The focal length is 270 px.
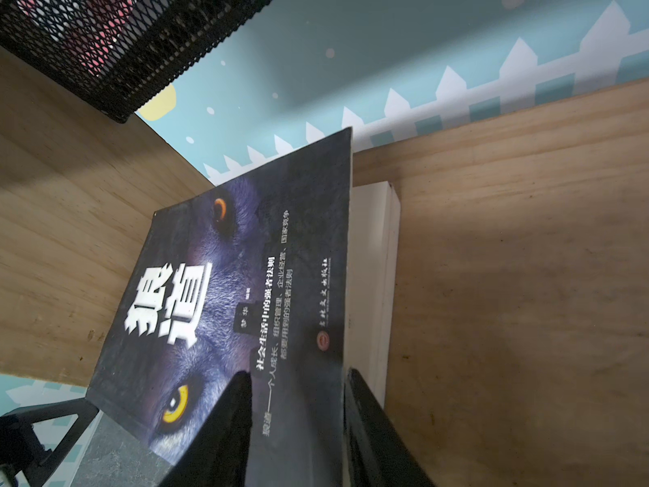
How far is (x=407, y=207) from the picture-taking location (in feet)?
0.558

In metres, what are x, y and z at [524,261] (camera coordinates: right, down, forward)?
(0.087, 0.007, 0.129)

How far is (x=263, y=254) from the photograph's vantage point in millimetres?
134

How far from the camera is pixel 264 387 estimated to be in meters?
0.107

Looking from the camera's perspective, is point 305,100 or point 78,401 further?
point 305,100

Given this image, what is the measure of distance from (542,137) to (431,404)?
0.450 ft

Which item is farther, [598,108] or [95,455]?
[95,455]

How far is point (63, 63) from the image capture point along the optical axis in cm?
15.8

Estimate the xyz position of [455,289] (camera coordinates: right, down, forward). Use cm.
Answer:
(6.1, 2.0, 13.6)

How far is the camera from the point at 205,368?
0.131 meters

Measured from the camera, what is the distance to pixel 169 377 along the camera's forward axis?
146mm

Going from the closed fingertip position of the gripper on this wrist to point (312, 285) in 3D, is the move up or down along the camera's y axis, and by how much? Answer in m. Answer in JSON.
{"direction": "up", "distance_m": 0.031}

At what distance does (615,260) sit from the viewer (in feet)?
0.379

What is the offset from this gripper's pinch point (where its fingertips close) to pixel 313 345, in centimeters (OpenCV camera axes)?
(0.6, -1.2, 0.7)

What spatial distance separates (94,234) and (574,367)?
286 mm

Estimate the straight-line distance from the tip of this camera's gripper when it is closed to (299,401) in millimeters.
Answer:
6

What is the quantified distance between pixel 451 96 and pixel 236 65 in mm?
266

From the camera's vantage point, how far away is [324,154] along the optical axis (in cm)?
13.3

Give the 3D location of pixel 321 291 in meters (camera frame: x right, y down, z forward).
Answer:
(-0.002, 0.018, 0.109)

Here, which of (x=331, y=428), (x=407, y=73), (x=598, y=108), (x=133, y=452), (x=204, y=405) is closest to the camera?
(x=331, y=428)

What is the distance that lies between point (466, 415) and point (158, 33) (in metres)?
0.230

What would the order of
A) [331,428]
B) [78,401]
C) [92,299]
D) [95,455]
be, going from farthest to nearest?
[95,455] > [78,401] > [92,299] > [331,428]

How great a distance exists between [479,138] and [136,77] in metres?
0.223

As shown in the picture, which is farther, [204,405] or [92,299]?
[92,299]

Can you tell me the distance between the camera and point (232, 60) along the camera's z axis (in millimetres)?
330

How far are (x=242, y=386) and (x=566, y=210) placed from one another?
5.92 inches

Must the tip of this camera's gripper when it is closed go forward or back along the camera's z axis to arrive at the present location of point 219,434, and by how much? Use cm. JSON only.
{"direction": "back", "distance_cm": 3.1}
